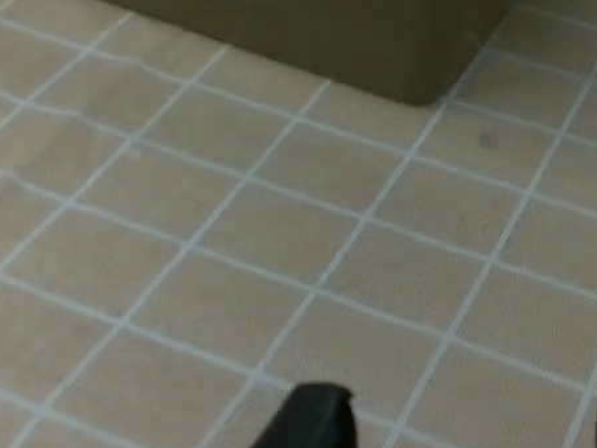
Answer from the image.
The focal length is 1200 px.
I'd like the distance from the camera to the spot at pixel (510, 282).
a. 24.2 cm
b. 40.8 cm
b.
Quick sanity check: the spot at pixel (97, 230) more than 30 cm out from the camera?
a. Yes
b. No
a.
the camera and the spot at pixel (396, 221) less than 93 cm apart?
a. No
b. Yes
b.
